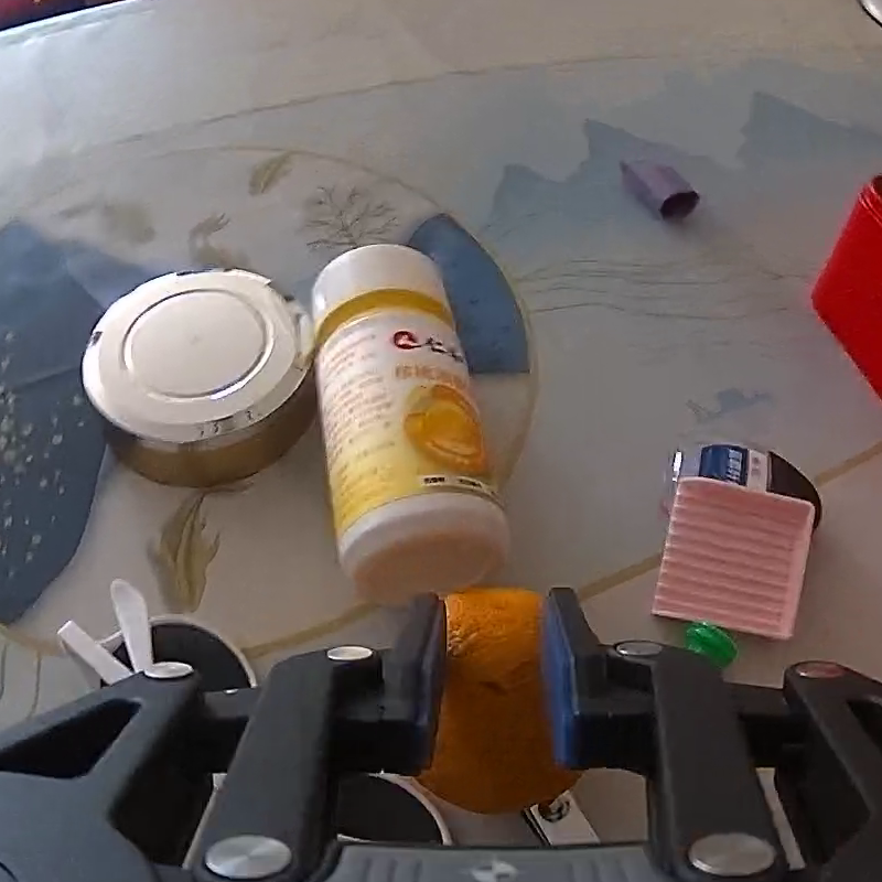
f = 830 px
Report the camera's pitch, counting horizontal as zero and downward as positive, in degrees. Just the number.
52
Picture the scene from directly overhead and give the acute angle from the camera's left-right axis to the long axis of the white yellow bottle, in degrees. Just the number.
80
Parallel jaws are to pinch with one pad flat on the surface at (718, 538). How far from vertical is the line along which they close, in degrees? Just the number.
26
